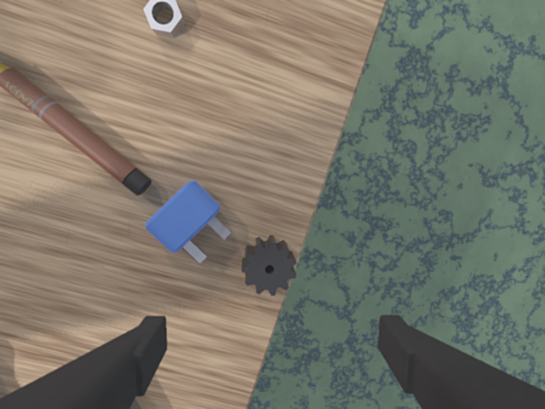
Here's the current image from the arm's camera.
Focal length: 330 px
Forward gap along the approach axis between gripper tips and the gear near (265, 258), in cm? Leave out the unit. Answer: 8.6
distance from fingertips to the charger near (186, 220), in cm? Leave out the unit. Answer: 9.6
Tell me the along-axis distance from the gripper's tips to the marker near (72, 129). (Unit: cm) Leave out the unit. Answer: 8.6
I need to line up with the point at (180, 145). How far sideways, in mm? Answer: 58 left
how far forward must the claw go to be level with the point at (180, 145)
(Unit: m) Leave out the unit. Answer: 0.103
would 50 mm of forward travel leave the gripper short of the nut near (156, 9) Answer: yes
